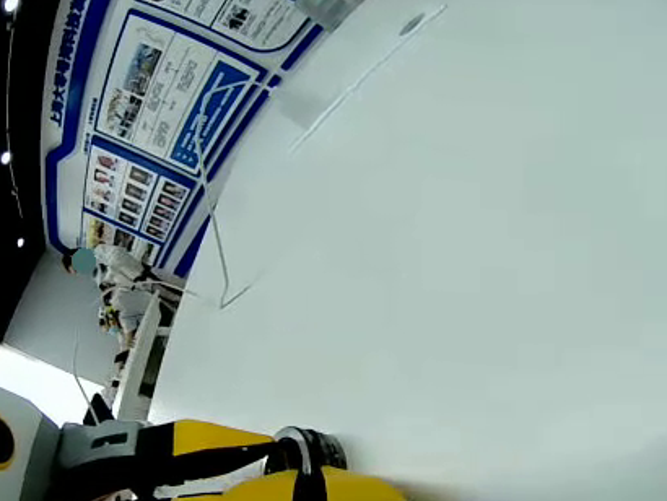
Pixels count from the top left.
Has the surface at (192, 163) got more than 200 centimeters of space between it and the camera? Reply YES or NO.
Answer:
YES.
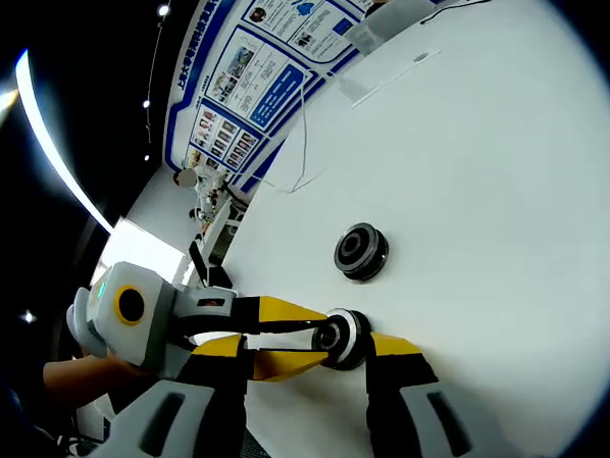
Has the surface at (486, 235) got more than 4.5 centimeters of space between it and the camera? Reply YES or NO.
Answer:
YES.
